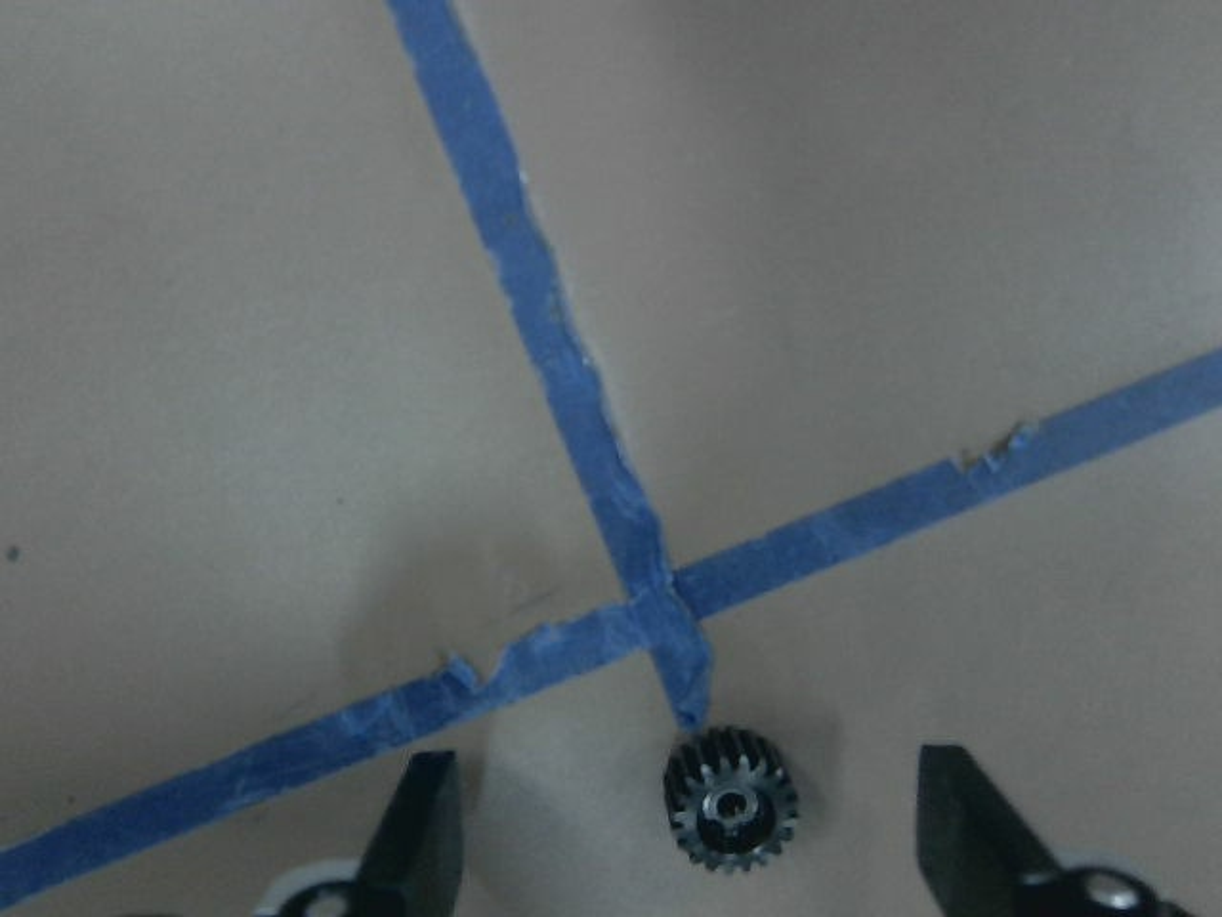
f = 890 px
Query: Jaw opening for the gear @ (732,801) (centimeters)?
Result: 2.1
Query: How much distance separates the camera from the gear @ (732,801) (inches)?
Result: 5.9
